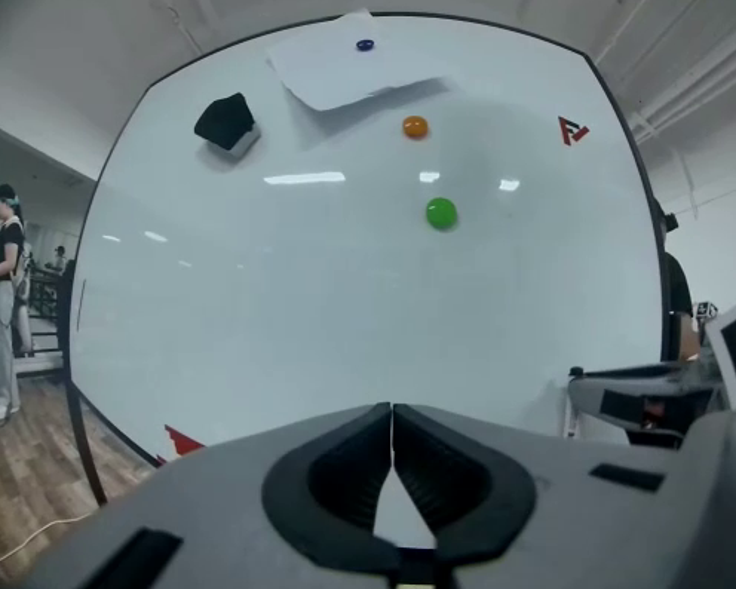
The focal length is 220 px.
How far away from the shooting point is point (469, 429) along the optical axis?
0.241 feet

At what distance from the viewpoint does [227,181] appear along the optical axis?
0.26 meters

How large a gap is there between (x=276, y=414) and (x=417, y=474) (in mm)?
193

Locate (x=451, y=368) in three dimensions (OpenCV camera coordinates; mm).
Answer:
(79, 72, 199)

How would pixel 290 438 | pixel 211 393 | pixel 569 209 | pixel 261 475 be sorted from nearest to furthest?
pixel 261 475 < pixel 290 438 < pixel 569 209 < pixel 211 393

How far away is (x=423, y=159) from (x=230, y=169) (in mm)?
256

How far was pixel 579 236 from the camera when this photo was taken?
18.8 cm

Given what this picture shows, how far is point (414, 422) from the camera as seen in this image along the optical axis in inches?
3.31

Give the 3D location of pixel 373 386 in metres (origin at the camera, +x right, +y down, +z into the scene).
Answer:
(0.004, 0.090, 0.209)

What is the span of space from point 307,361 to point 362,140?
0.26 meters

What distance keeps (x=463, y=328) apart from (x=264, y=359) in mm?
209

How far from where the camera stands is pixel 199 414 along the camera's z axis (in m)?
0.24

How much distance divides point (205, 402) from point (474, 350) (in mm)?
322

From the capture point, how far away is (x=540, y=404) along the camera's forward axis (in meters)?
0.18

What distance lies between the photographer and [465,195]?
21.4cm

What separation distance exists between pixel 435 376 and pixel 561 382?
14.1cm

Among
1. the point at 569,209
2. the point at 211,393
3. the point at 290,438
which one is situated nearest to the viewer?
the point at 290,438

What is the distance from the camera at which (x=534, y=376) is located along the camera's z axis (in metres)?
0.18

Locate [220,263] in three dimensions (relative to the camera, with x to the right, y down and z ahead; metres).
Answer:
(-0.181, -0.037, 0.250)

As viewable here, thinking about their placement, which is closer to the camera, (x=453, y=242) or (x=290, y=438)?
(x=290, y=438)

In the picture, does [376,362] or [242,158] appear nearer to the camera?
[376,362]

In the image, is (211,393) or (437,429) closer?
(437,429)

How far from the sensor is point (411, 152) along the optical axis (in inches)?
8.96
